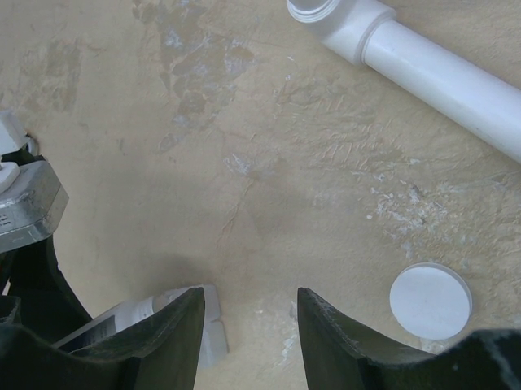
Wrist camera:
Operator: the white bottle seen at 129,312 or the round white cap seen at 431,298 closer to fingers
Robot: the round white cap
